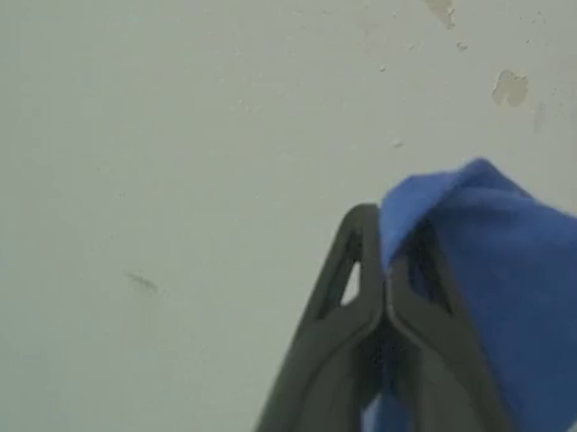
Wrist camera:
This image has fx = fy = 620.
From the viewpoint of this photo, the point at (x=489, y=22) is twenty-five centimetres away.
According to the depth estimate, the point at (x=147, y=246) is twenty-seven centimetres from the camera.
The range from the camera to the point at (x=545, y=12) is twenty-five centimetres.
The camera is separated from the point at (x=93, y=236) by twenty-seven centimetres.
